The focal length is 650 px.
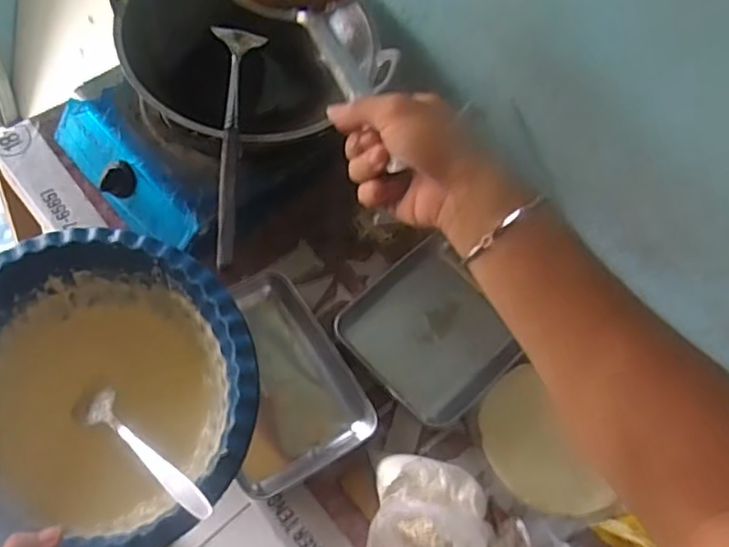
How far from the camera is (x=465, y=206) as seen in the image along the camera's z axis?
0.44 m

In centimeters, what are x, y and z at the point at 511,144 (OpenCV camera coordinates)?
(18.1, -16.6, 93.5)

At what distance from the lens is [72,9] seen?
1399 millimetres

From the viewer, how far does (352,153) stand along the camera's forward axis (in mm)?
487

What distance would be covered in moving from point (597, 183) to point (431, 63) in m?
0.27

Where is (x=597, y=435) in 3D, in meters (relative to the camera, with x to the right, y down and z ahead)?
(0.134, 0.099, 0.419)

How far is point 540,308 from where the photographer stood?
1.418ft

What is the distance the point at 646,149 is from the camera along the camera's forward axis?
82.3 cm

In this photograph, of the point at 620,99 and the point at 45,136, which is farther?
the point at 45,136

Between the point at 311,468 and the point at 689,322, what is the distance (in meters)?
0.49

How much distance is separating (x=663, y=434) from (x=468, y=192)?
175 millimetres

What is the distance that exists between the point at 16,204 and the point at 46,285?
57.8cm

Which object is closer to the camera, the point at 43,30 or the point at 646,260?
the point at 646,260

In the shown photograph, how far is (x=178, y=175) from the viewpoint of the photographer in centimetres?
83.4

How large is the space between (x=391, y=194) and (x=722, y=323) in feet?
1.86

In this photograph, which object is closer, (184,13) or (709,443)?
(709,443)

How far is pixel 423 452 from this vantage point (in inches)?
33.49

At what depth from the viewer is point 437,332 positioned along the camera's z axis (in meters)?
0.94

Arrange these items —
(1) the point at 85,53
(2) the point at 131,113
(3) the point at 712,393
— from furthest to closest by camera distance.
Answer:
1. (1) the point at 85,53
2. (2) the point at 131,113
3. (3) the point at 712,393

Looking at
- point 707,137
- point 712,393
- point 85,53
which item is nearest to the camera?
point 712,393

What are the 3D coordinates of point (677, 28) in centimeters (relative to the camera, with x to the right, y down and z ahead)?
(29.3, -23.6, 74.1)

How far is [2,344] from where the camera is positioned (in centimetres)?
44.9

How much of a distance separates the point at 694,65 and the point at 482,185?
43.7cm
